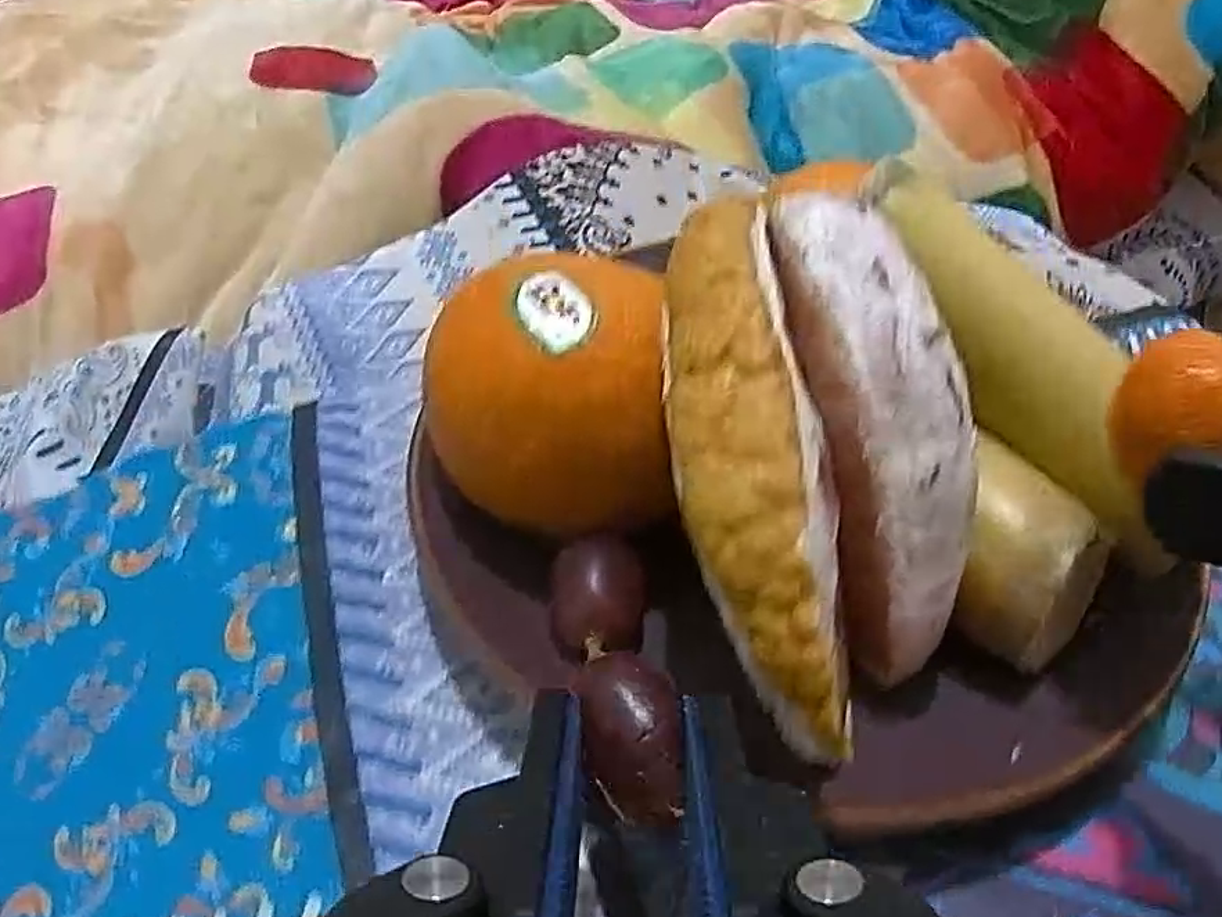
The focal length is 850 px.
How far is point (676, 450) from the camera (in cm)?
13.1
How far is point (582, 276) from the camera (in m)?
0.163
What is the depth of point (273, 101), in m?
0.413
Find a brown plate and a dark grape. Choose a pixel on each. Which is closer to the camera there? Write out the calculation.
Brown plate: pixel (969, 743), depth ≈ 14.8 cm
Dark grape: pixel (631, 705), depth ≈ 12.0 cm
Compare the depths: 12.0 < 14.8
Closer: dark grape
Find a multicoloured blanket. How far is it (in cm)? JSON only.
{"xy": [83, 161], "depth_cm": 37.7}
